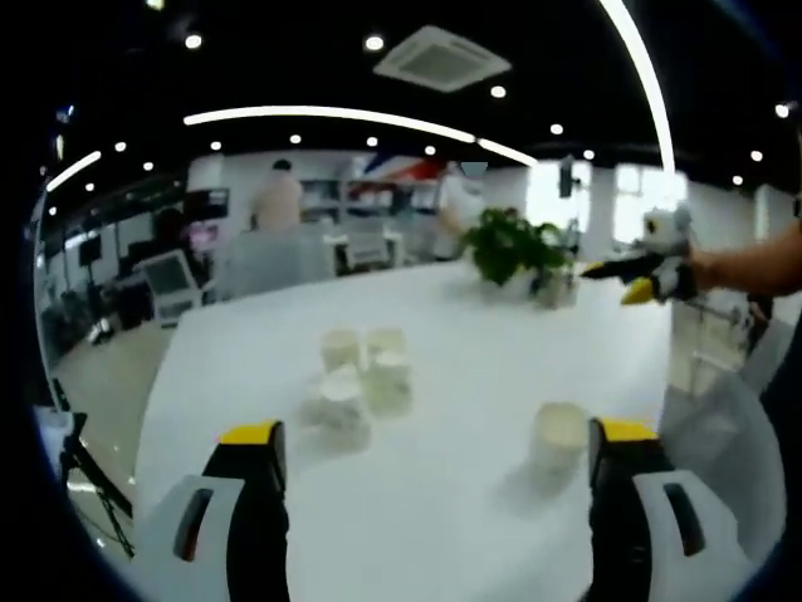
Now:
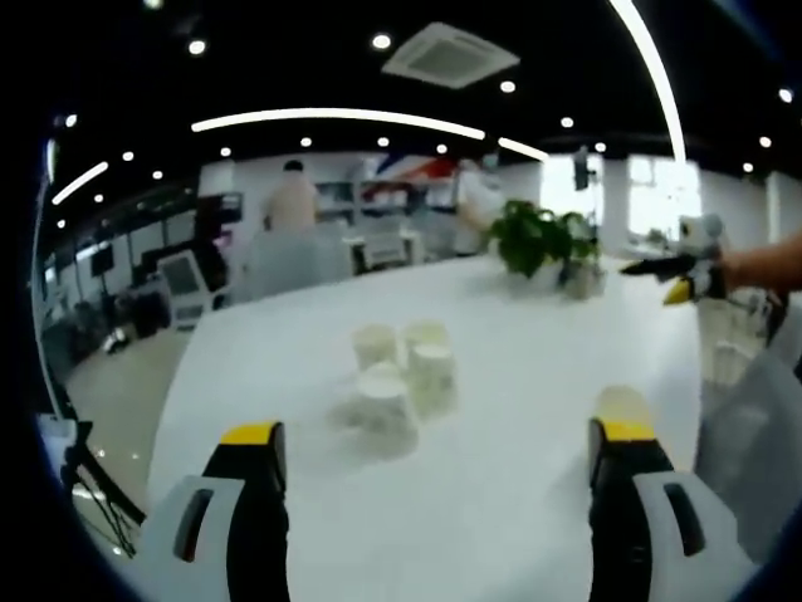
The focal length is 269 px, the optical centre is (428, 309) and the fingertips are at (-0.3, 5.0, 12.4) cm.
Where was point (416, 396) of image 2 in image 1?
[373, 398]
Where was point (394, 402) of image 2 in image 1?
[350, 405]
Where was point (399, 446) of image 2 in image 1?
[353, 445]
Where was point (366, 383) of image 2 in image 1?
[327, 386]
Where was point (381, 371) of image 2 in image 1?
[342, 374]
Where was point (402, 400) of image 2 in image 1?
[357, 403]
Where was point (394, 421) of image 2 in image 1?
[349, 422]
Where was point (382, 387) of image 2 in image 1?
[340, 391]
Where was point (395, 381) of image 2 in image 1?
[352, 385]
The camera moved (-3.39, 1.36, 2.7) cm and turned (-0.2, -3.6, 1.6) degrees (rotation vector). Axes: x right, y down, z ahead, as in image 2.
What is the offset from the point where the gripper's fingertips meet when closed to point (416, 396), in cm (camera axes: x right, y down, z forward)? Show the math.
Same point in image 1: (373, 398)
Lens distortion: too large to triangulate
Depth by eye ≈ 34.3 cm
Right of the camera ≈ -1.6 cm
Down from the camera ≈ 11.6 cm
From the fingertips = (right, down, depth) - fingertips = (-1.6, 11.6, 34.3) - (-0.3, 5.0, 12.4) = (-1.3, 6.6, 21.9) cm
Between the fingers? no
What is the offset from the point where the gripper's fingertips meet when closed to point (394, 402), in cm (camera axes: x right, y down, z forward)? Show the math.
Same point in image 1: (350, 405)
Lens distortion: too large to triangulate
Depth by eye ≈ 25.6 cm
Right of the camera ≈ -3.4 cm
Down from the camera ≈ 9.3 cm
From the fingertips = (right, down, depth) - fingertips = (-3.4, 9.3, 25.6) - (-0.3, 5.0, 12.4) = (-3.1, 4.3, 13.2) cm
Between the fingers? no
